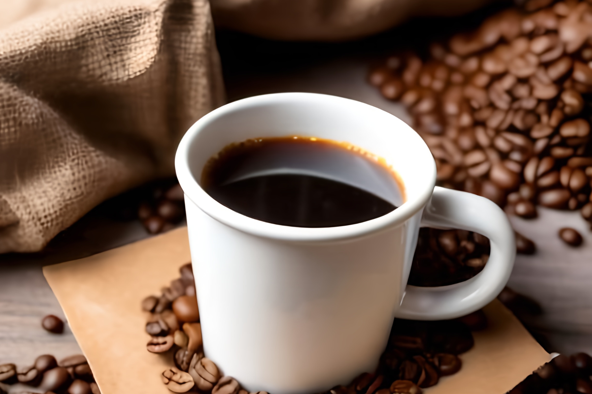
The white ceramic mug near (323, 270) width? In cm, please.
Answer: 9.7 centimeters
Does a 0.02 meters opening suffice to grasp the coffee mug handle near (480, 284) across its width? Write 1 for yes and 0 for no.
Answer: 0
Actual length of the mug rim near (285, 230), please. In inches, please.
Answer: 3.1 inches
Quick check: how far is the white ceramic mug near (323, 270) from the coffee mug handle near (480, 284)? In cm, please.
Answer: 7.6 centimeters
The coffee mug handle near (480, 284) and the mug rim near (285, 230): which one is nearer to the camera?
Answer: the mug rim
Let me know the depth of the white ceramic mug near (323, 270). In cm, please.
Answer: 35.4 centimeters
